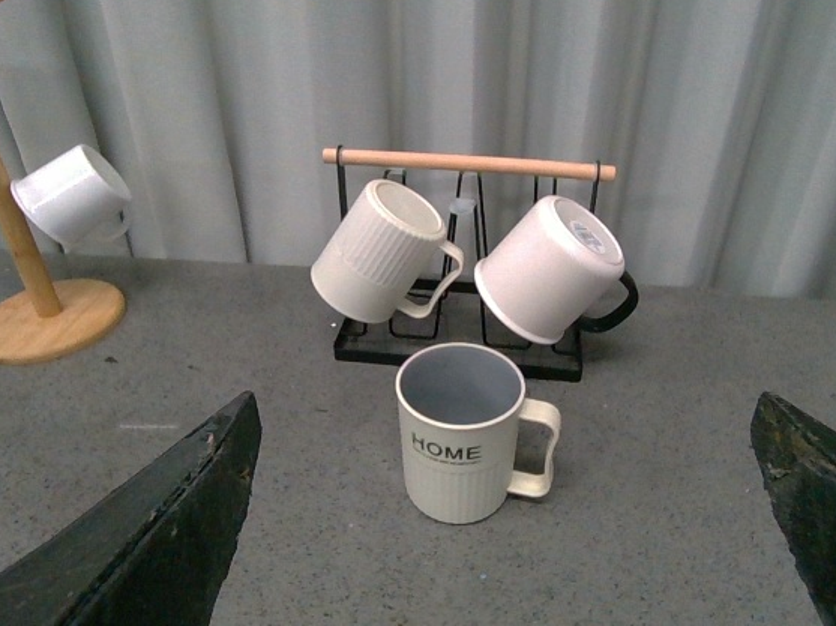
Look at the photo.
Q1. Jaw opening for the cup at (460, 451)? Reply in plain English.
A1. In reality, the cup at (460, 451) is 99 mm wide.

